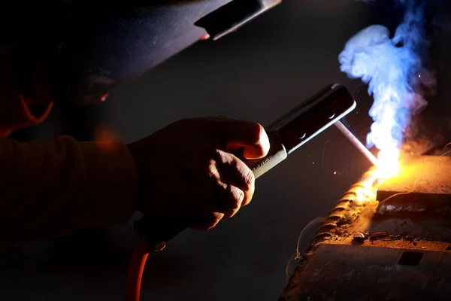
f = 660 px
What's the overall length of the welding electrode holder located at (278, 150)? 23.7 cm
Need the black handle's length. 14.5 cm
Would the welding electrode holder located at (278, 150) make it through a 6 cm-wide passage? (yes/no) Yes
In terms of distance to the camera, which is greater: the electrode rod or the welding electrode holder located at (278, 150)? The electrode rod
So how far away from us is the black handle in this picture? 56.9 cm
